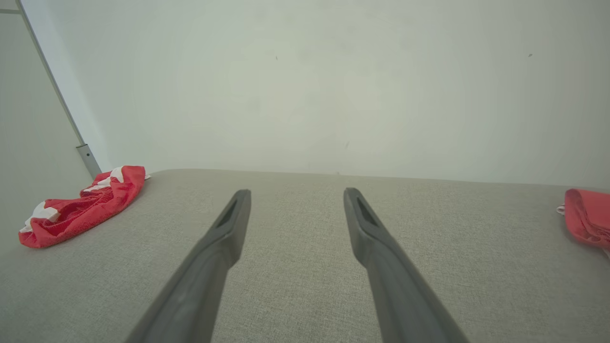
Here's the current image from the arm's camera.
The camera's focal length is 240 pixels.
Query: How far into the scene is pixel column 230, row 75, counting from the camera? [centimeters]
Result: 67.9
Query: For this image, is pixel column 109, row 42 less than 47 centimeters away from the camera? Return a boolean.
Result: False
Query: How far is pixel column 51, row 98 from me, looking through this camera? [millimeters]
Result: 846
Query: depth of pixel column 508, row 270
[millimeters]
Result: 228
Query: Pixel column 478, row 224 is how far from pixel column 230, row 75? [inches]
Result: 26.7
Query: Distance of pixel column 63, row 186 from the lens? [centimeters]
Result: 91.6
